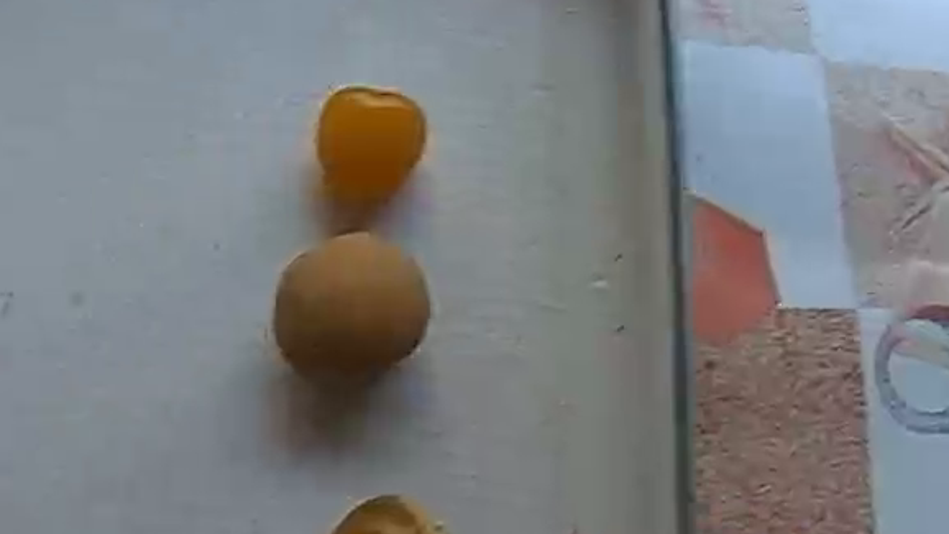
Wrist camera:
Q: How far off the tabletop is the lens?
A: 19.2 centimeters
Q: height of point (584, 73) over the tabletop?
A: 0.0 centimeters
